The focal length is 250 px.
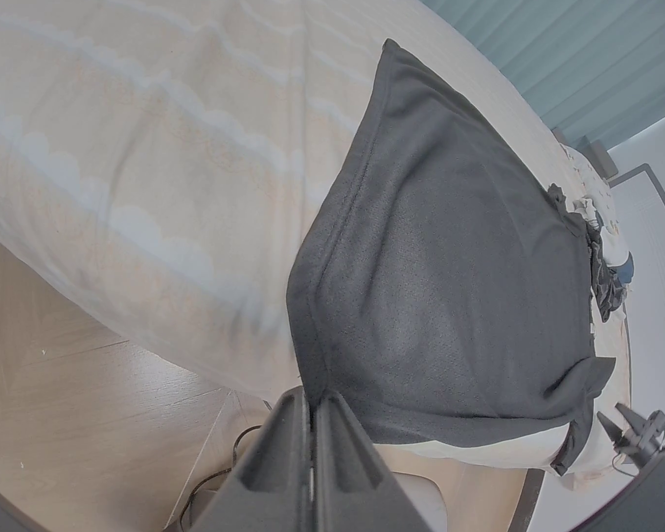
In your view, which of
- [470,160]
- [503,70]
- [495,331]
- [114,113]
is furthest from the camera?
[503,70]

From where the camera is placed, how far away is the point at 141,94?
0.340ft

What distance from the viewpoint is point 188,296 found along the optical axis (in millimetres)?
103

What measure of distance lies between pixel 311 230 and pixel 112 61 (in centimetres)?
17.4

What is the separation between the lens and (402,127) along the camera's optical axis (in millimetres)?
195

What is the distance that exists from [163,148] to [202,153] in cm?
2.1

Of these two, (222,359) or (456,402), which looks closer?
(222,359)

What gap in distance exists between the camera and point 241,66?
0.145 m

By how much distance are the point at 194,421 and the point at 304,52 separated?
59.2cm

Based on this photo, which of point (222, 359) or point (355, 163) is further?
point (355, 163)

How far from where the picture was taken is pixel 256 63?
15.3 centimetres

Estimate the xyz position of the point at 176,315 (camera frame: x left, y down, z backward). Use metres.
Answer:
(0.072, 0.024, -0.105)

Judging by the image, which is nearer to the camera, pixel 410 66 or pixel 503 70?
pixel 410 66

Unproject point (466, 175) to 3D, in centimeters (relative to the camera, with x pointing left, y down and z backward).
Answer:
(-13.0, -8.6, -22.5)

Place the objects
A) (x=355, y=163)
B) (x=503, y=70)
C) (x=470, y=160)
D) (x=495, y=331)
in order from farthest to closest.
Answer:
(x=503, y=70) → (x=470, y=160) → (x=495, y=331) → (x=355, y=163)

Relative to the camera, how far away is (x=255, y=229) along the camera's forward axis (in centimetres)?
11.8

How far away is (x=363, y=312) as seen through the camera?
136 millimetres

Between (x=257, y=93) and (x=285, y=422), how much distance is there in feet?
0.596

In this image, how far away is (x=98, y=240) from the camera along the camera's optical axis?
89mm

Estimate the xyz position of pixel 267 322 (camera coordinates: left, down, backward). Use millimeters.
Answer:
(30, 26, -114)

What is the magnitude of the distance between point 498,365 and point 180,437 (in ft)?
1.755

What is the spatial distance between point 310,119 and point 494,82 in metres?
0.850

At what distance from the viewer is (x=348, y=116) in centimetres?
18.0
